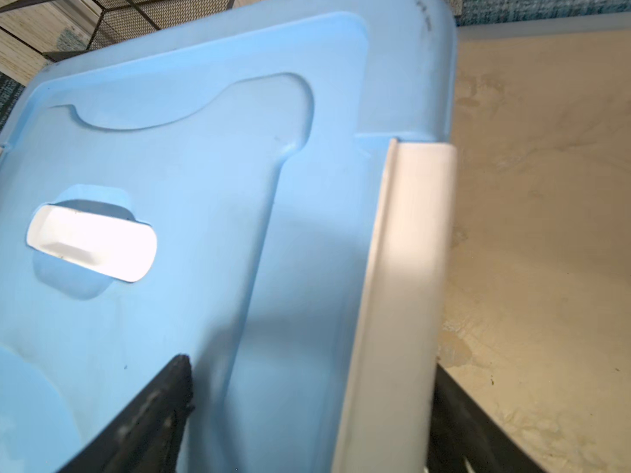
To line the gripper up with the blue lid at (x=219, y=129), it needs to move 35 millimetres left.
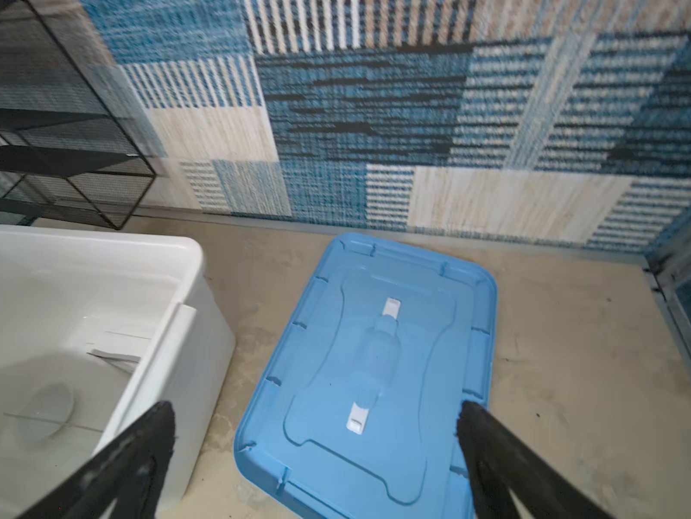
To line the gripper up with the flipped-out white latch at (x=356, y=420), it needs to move 48 millimetres right.
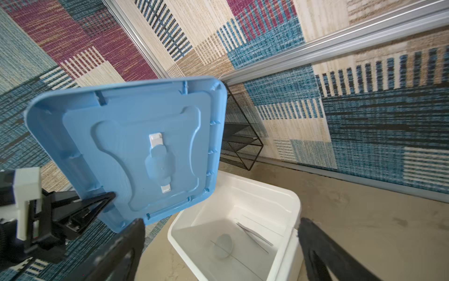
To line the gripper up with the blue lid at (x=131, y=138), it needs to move 139 millimetres left.
